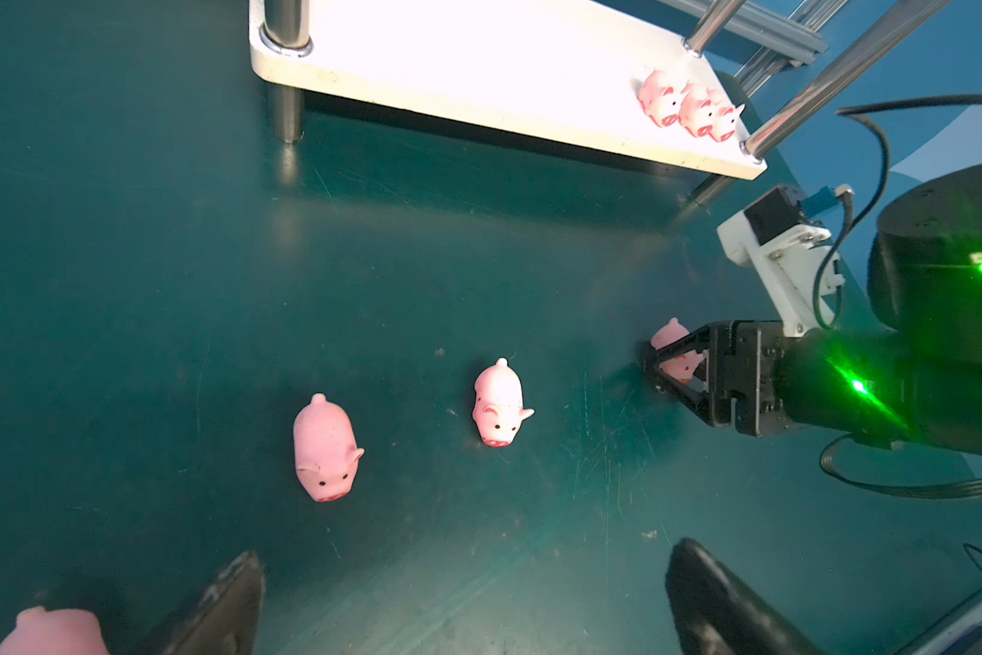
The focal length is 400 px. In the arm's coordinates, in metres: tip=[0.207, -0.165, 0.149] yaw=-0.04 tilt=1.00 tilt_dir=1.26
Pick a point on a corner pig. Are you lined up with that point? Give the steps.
Corner pig: at (54, 630)
Spot straight below the gripper: (356, 558)
Error right in the picture ≈ -0.111 m
Error up in the picture ≈ -0.019 m
Picture right, in the arm's axes = (cos(yaw), sin(yaw)) = (cos(-0.04), sin(-0.04)) = (0.999, -0.040)
Picture up, in the arm's axes = (-sin(yaw), cos(yaw)) = (0.040, 0.999)
Move = error right · picture right + error up · picture up = -0.111 · (0.999, -0.040) + (-0.019) · (0.040, 0.999) = (-0.112, -0.015) m
New position = tip + move = (0.207, -0.165) + (-0.112, -0.015) = (0.095, -0.180) m
Length of the move = √((-0.112)² + (-0.015)²) = 0.113 m
Lined up (within 0.02 m)? 0.113 ≥ 0.02, so no
